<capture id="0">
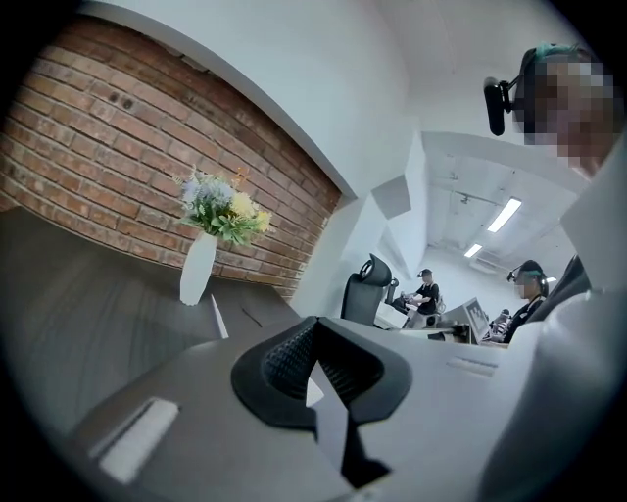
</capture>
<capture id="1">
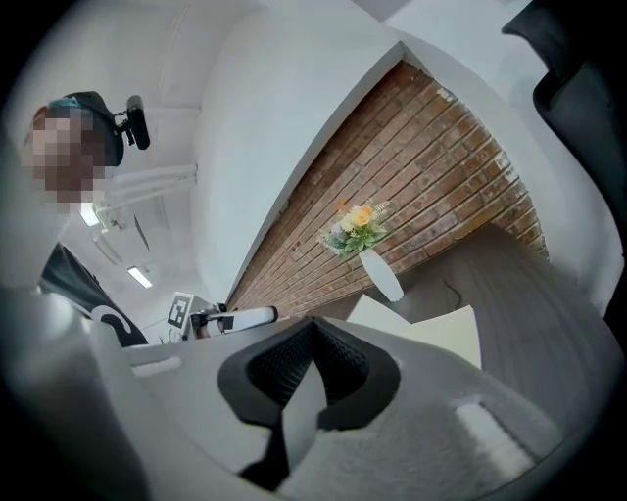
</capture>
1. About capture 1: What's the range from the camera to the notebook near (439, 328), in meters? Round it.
0.23 metres
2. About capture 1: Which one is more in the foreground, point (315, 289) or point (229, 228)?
point (315, 289)
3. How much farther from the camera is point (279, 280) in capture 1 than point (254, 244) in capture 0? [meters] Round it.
0.62 metres
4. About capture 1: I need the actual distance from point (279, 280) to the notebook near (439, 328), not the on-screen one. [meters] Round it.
1.18 metres
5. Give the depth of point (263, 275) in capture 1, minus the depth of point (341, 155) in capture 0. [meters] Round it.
0.80 metres
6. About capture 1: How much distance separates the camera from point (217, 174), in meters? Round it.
1.07 metres
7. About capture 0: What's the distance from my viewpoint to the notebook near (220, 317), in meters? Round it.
0.36 metres
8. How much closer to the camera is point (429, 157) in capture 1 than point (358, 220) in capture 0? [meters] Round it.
0.40 metres
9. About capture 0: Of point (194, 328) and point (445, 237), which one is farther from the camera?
point (445, 237)
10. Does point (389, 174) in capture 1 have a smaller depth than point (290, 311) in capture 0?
yes
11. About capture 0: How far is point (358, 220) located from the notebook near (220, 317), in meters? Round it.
0.76 metres
